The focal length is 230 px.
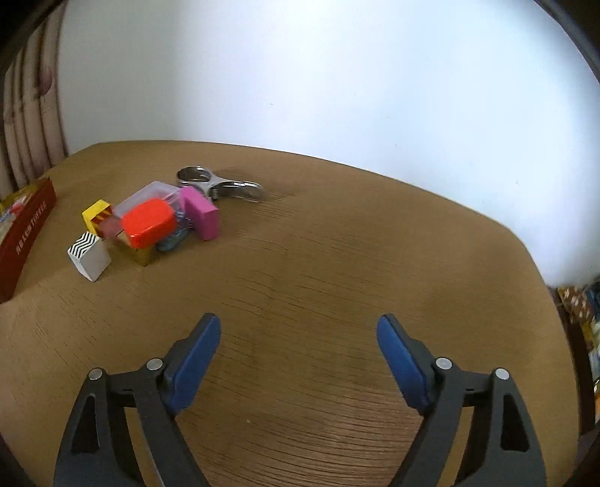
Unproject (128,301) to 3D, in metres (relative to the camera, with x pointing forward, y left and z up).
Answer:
(0.127, 0.121, -0.034)

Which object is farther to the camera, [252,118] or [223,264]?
[252,118]

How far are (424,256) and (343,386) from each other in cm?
14.5

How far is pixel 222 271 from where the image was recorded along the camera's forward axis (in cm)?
16.0

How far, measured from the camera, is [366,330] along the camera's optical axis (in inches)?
5.35

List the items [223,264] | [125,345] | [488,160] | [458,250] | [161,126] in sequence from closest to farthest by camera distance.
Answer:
[125,345], [223,264], [458,250], [488,160], [161,126]

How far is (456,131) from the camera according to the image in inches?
10.90

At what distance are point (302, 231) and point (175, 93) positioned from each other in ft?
1.372

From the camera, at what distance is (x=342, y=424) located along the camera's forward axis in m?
0.092

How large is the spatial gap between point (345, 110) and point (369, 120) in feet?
0.133

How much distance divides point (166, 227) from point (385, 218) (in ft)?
0.680

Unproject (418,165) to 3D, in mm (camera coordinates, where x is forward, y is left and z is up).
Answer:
(334, -198, 148)

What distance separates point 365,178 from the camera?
1.012 ft

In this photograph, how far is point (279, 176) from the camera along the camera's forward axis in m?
0.282

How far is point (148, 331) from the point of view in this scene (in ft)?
0.375

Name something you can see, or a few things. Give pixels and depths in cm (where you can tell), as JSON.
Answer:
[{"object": "clear case", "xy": [150, 195]}, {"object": "pink block", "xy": [201, 217], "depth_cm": 16.6}, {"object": "yellow cube", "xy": [96, 215]}, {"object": "orange box", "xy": [150, 223], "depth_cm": 13.4}, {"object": "gold block", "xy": [141, 255], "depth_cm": 15.0}, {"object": "white cube", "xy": [89, 255]}]

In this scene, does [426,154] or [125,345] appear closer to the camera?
[125,345]

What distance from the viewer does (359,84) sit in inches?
11.00
